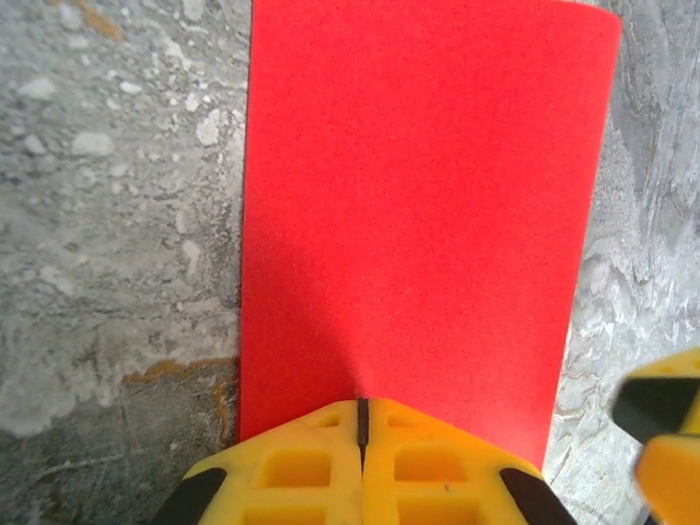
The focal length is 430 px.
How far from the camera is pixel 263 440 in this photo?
0.072 meters

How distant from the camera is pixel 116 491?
62 millimetres

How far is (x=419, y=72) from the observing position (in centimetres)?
8.1

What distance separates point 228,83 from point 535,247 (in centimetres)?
8.4

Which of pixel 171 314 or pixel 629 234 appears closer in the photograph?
pixel 171 314

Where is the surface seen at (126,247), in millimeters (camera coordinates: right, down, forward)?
(-31, -2, 58)

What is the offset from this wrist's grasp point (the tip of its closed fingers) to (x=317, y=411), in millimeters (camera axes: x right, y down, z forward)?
(-8, -7, -11)

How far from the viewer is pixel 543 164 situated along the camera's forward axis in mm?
106

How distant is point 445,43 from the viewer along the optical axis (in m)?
0.083

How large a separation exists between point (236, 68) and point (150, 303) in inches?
1.45

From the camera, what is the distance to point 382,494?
0.188ft

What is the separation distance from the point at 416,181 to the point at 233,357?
4.8 centimetres

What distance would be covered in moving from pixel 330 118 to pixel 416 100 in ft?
0.063

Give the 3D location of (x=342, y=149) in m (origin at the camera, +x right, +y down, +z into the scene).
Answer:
(-0.002, -0.020, 0.076)

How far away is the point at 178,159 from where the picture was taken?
6.0 cm

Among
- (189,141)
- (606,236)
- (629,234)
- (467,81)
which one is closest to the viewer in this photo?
(189,141)

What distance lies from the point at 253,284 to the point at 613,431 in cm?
28.5

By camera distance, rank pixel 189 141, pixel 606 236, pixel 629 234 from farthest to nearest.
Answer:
pixel 629 234 > pixel 606 236 > pixel 189 141

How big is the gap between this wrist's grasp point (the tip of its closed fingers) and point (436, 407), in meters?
0.022

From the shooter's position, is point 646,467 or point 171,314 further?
point 646,467

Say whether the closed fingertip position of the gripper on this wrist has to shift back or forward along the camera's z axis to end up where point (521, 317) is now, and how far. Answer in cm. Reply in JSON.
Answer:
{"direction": "forward", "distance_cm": 2.2}

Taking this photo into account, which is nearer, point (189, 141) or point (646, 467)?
point (189, 141)

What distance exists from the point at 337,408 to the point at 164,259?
43 millimetres

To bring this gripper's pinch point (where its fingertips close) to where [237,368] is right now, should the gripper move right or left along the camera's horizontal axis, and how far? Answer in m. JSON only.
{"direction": "left", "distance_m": 0.021}

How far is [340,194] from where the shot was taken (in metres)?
0.077

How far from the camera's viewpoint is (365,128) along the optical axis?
7.7cm

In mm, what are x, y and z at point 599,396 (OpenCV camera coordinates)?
(133, 73, 232)
